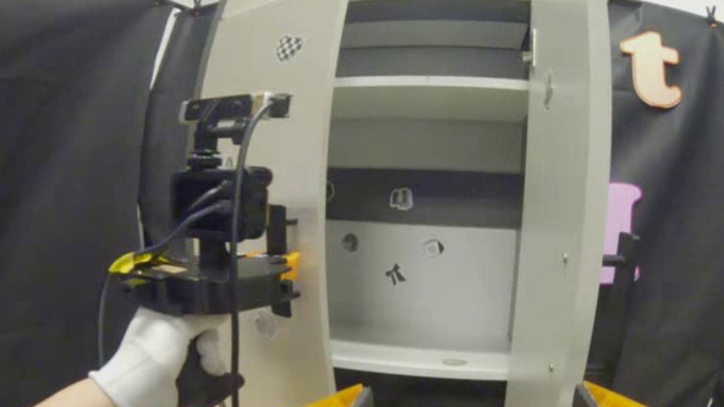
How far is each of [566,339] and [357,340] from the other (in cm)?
54.8

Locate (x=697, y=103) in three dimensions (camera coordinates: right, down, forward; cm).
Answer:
(94.7, -38.3, 81.0)

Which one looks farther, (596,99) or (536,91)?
(536,91)

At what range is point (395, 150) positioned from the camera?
0.827m

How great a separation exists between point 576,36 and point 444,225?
0.619 m

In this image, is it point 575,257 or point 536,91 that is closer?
point 575,257

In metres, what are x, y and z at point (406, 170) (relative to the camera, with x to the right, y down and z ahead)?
(0.093, -0.080, 0.827)

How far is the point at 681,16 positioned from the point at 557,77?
3.667 ft

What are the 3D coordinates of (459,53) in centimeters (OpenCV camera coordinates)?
(18.4, -36.4, 75.7)

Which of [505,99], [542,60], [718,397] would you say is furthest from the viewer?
[718,397]

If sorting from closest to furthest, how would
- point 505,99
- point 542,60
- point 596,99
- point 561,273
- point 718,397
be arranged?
point 596,99 < point 561,273 < point 542,60 < point 505,99 < point 718,397

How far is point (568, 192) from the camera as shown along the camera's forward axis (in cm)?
25.2

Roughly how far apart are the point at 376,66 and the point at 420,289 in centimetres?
55.9

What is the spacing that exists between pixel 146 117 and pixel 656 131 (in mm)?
1533

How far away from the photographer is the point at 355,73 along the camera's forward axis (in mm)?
819

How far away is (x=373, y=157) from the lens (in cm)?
84.1

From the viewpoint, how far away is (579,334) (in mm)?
209

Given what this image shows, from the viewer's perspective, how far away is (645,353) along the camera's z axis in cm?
85.9

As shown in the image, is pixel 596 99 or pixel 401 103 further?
pixel 401 103

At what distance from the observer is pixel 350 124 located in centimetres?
84.5

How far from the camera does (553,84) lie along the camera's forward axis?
1.028ft

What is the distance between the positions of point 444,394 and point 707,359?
901 mm

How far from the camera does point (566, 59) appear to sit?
0.260 meters
